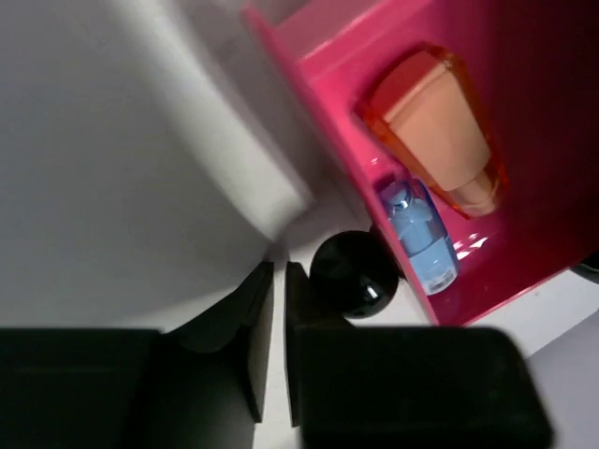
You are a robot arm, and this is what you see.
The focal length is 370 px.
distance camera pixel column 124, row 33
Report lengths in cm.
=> Around 7.8 cm
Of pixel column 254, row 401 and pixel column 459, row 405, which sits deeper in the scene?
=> Pixel column 254, row 401
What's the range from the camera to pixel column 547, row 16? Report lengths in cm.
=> Around 10.8 cm
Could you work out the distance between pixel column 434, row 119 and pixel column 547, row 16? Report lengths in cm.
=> Around 5.1 cm
